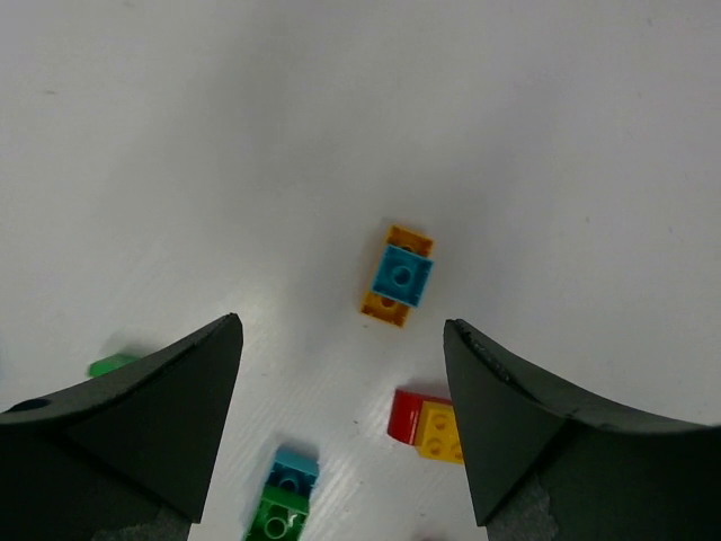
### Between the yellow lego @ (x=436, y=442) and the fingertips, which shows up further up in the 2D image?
the fingertips

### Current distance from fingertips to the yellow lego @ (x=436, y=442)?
about 6.3 inches

